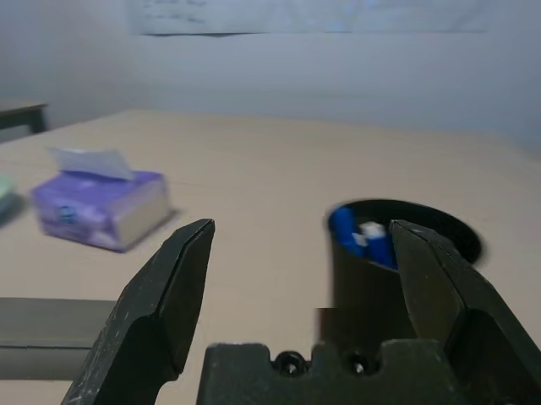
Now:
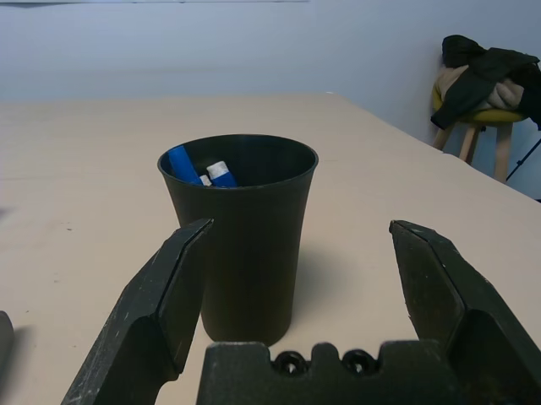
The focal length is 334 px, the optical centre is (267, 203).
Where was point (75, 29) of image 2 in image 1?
[245, 50]
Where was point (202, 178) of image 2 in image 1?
[354, 236]
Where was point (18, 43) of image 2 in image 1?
[199, 61]
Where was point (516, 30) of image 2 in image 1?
out of view
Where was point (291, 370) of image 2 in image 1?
on the gripper
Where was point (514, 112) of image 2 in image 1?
out of view
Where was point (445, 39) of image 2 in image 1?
out of view
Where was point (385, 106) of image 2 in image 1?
out of view
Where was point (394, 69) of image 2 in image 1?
out of view
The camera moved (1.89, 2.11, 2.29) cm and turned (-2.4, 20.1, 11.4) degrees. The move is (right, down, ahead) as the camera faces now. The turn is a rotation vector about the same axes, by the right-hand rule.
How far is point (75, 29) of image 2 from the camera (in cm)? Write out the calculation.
In image 1: (245, 50)
Lens distortion: small
With the camera's turn undone = (245, 50) rotated by (2.4, -20.1, -11.4) degrees = (81, 36)
Disparity in y = 36 − 29 = 7 px, too small to triangulate
Estimated depth ≈ 116.3 cm
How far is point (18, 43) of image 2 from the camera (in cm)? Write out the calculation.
In image 1: (199, 61)
Lens distortion: too large to triangulate
Estimated depth ≈ 115.8 cm
